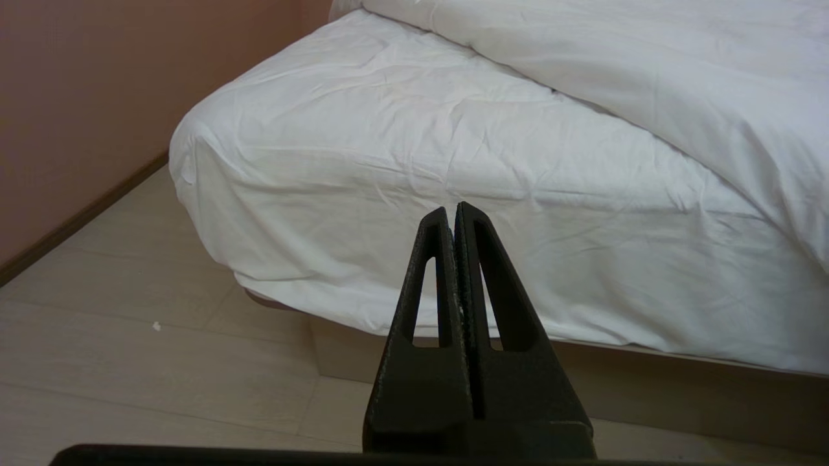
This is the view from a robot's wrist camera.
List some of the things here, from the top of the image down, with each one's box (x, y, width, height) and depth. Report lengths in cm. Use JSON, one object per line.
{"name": "white bed", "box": [170, 0, 659, 374], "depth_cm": 53.7}
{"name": "white blanket", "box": [332, 0, 497, 271], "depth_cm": 49.0}

